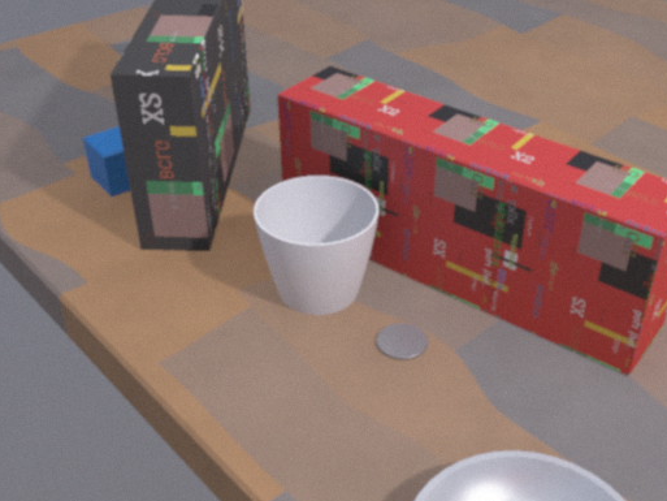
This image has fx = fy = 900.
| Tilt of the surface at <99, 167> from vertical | 1° |
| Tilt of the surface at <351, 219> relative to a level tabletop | 79° |
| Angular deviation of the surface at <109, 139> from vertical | 90° |
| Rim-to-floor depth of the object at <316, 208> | 4.6 centimeters |
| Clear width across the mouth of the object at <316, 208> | 5.7 centimeters |
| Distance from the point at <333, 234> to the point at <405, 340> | 7.4 centimeters |
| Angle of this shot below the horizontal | 36° |
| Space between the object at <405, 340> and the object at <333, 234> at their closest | 2.4 centimeters |
